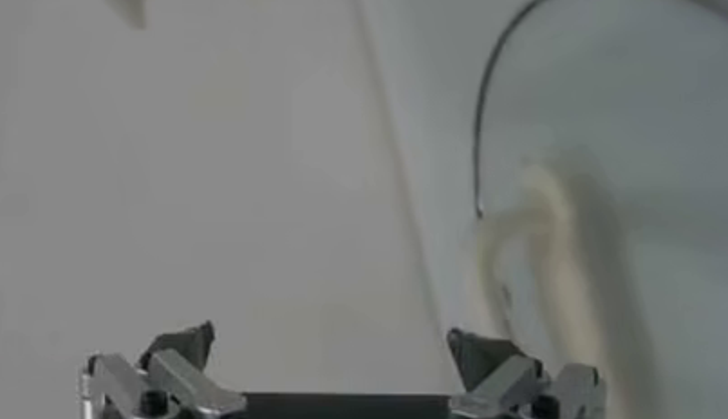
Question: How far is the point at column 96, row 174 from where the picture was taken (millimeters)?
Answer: The point at column 96, row 174 sits about 557 millimeters away.

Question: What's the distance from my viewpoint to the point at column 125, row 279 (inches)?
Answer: Close to 22.4 inches.

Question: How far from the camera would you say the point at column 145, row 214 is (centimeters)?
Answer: Its depth is about 56.7 centimeters.

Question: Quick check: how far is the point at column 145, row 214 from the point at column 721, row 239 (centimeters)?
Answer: Estimated: 48.5 centimeters.

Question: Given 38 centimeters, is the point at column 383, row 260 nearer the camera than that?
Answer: No

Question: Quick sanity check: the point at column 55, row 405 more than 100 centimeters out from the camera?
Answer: No

